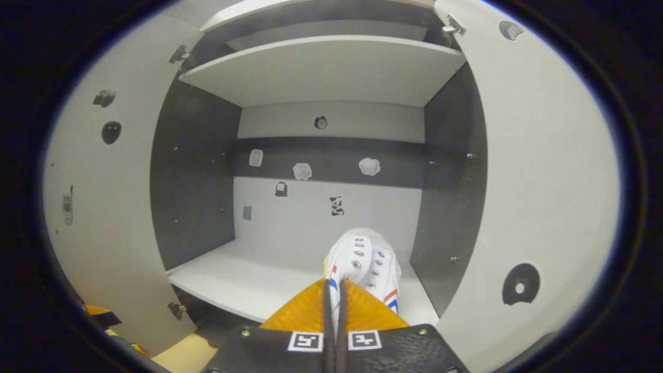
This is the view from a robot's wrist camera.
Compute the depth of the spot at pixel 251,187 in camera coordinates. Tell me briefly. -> Close to 503mm.
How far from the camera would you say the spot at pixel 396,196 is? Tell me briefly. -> It's 446mm away.
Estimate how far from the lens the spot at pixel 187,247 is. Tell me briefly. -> I'd say 311mm.
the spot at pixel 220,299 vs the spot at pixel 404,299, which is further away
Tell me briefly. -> The spot at pixel 404,299 is farther.
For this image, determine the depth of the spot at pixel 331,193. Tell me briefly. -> Looks like 474mm.
